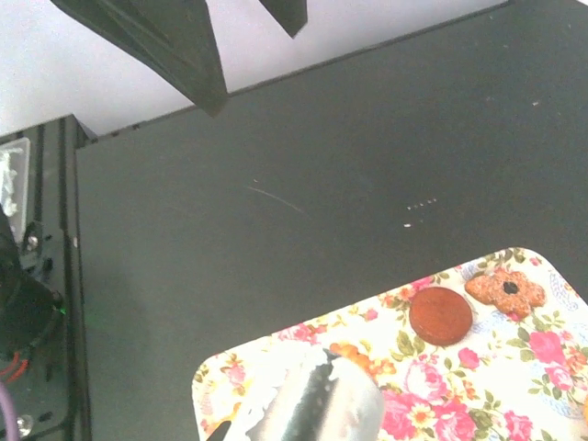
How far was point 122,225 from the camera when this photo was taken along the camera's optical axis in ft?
1.351

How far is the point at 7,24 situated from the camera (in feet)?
1.433

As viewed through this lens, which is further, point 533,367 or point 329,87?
point 329,87

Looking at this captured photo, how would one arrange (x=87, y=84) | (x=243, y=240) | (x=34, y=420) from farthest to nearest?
(x=87, y=84) > (x=243, y=240) > (x=34, y=420)

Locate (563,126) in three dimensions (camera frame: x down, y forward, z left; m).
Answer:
(-0.100, 0.433, -0.284)

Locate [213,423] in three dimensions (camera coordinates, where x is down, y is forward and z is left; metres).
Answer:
(0.147, 0.285, 0.059)

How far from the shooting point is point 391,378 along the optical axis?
29.4cm

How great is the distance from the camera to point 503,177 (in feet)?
1.312

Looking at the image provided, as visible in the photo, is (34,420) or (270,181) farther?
(270,181)

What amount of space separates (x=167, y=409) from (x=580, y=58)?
59.5 cm

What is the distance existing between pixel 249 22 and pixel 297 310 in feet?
1.285

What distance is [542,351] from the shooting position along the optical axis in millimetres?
297

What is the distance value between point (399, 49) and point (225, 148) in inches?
11.12

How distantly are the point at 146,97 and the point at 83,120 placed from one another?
0.315 ft

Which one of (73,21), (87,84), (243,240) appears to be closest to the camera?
(243,240)

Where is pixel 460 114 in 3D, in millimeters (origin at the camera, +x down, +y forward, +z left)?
(-120, 461, -189)

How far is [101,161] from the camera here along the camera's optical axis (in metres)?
0.476

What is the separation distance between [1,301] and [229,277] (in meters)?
0.174

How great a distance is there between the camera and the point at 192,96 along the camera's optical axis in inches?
6.14

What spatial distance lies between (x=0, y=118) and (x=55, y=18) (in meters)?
0.162

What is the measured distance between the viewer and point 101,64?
506mm

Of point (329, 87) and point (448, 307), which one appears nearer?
point (448, 307)

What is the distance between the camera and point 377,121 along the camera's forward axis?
18.37 inches
